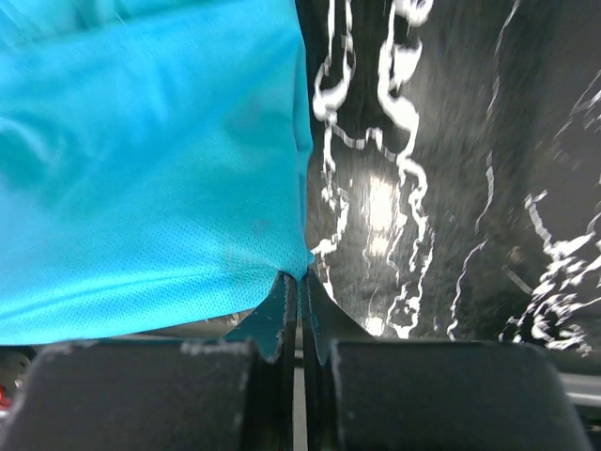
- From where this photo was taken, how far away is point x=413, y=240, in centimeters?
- 25.6 cm.
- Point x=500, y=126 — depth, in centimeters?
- 21.6 cm.
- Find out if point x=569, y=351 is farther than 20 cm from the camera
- Yes.
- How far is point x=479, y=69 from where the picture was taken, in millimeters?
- 206 mm.
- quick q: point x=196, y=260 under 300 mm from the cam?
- Yes.
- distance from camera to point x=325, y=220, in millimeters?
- 260 mm.
